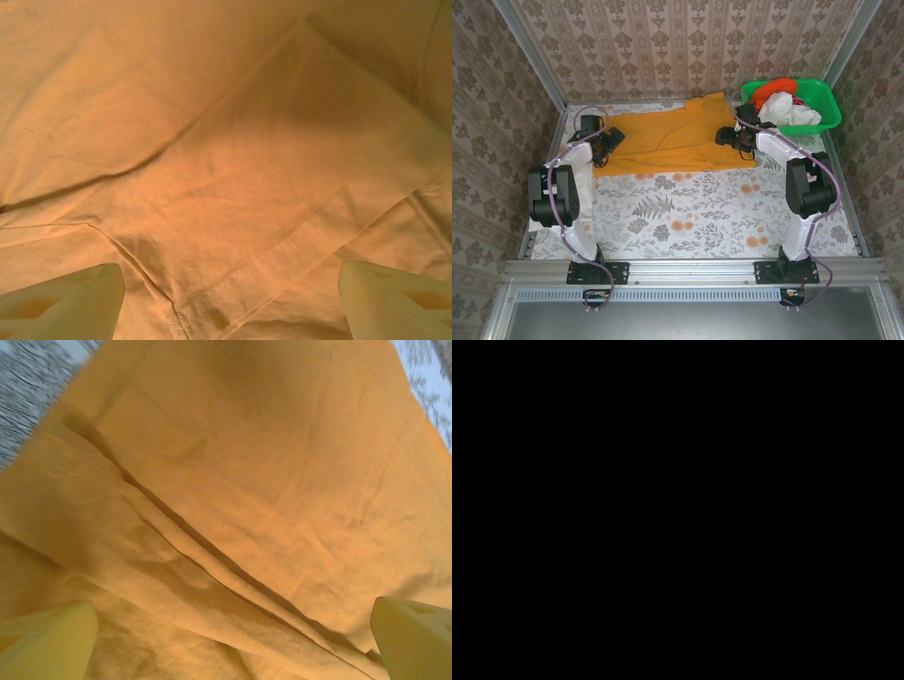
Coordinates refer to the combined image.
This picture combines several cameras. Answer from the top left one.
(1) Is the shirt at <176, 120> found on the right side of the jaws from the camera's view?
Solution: no
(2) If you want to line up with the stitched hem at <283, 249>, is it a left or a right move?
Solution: right
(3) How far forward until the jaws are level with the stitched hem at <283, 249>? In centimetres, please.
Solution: 6.1 centimetres
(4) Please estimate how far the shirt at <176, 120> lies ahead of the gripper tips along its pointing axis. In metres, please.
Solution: 0.122 metres
